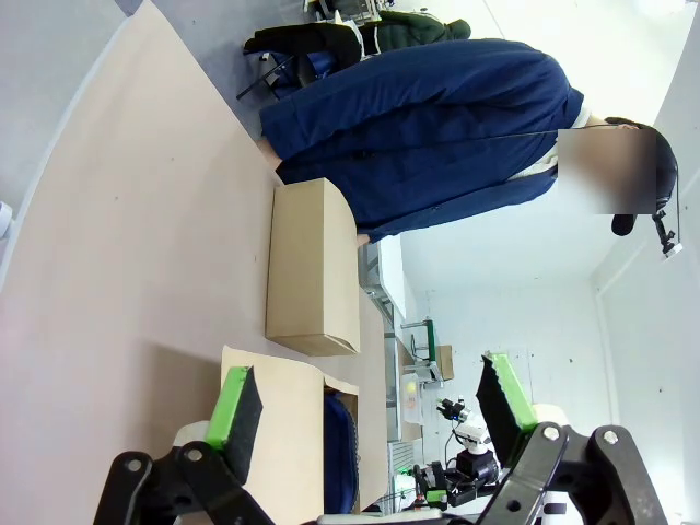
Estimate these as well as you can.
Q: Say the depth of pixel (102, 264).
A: ~10.8 in
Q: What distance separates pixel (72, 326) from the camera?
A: ~9.4 in
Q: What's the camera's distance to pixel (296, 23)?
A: ~126.1 in
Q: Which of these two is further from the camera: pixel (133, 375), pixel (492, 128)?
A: Pixel (492, 128)
